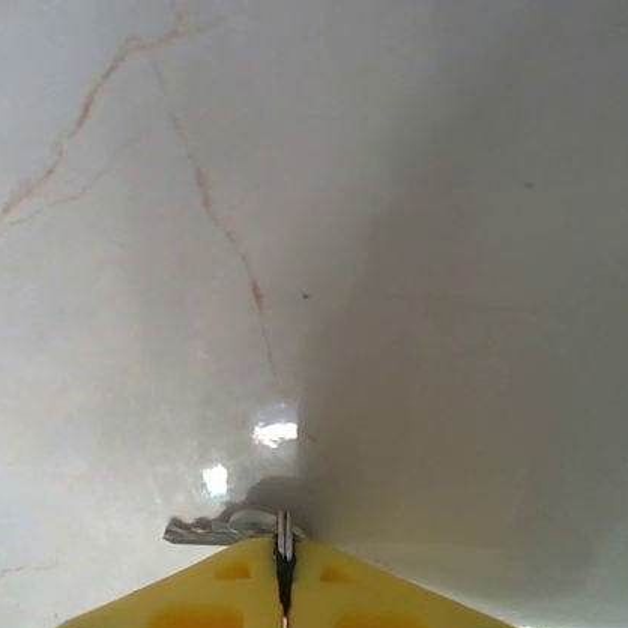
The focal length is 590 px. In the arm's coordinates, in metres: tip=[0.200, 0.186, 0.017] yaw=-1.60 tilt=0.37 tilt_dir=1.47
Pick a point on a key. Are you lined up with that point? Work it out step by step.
Key: at (215, 529)
Where the gripper would land: (303, 544)
Error right in the image ≈ -0.017 m
Error up in the image ≈ -0.002 m
Image right, in the arm's axes = (cos(yaw), sin(yaw)) = (cos(-1.60), sin(-1.60)) = (-0.029, -1.000)
Image up, in the arm's axes = (-sin(yaw), cos(yaw)) = (1.000, -0.029)
Move = error right × image right + error up × image up = -0.017 × (-0.029, -1.000) + (-0.002) × (1.000, -0.029) = (-0.002, 0.017) m
Goal = tip + move = (0.200, 0.186) + (-0.002, 0.017) = (0.198, 0.203) m
Length of the move = √((-0.002)² + 0.017²) = 0.017 m
Lined up (within 0.02 m)? 0.017 < 0.02, so yes
